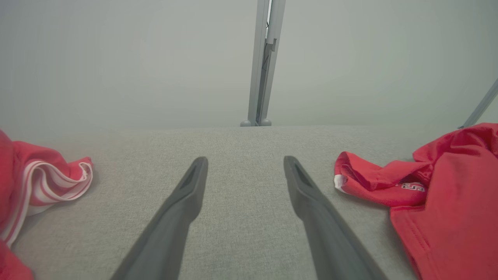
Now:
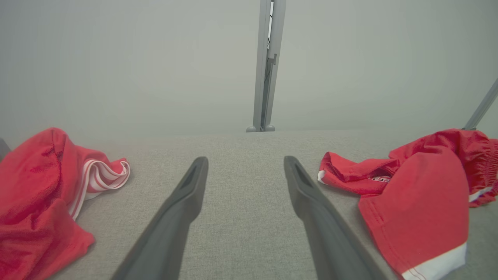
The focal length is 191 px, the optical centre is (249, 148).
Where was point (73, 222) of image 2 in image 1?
[7, 250]
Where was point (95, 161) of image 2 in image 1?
[40, 164]
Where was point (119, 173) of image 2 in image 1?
[76, 179]
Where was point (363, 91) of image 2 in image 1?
[366, 85]
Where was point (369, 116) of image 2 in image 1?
[371, 112]
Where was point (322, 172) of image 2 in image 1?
[339, 176]
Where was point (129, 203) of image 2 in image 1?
[89, 220]
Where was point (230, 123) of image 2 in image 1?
[222, 117]
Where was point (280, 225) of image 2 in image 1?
[294, 252]
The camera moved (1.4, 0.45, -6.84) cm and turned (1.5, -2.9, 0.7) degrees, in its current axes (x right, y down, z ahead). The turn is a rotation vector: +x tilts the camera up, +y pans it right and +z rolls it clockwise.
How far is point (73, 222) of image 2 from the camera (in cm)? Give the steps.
In image 1: (7, 250)
Lens distortion: too large to triangulate
Depth ≈ 22.8 cm
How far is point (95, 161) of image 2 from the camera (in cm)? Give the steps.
In image 1: (40, 164)
Lens distortion: too large to triangulate
Depth ≈ 25.4 cm
